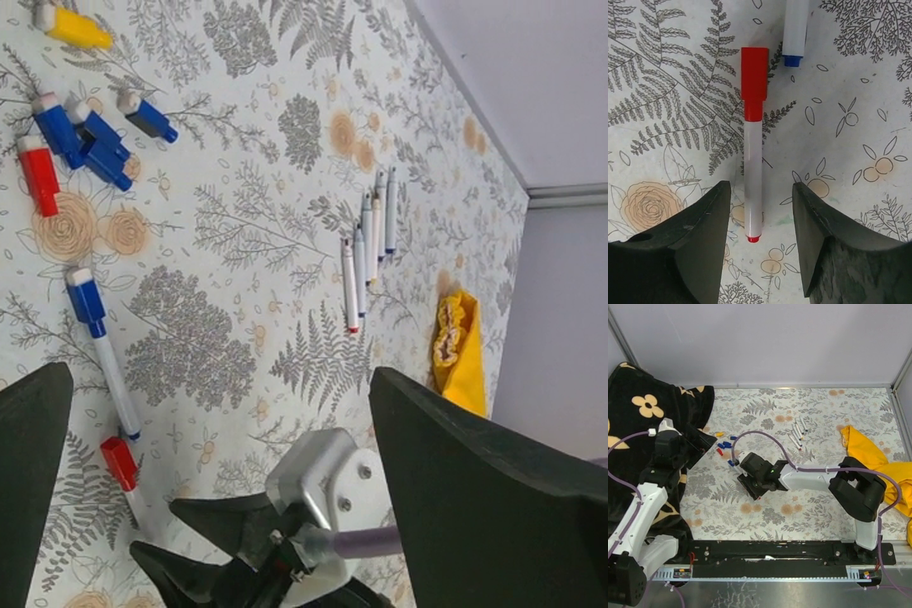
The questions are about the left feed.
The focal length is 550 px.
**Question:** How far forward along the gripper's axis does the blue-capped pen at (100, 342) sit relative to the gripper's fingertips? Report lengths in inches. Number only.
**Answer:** 4.2

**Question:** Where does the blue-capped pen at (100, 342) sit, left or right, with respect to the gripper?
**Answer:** left

